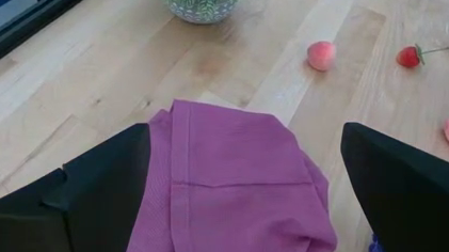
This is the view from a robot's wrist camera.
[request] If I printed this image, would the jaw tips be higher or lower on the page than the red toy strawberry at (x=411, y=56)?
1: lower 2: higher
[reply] 1
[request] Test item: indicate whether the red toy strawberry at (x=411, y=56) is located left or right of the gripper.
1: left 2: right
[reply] 2
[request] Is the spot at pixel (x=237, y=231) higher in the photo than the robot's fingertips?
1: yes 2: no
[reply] 2
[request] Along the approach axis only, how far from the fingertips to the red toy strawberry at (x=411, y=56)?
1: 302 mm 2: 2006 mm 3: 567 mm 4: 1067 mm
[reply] 1
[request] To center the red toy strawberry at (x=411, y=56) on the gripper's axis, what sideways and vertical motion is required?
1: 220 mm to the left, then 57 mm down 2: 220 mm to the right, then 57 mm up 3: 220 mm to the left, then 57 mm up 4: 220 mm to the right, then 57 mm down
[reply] 4
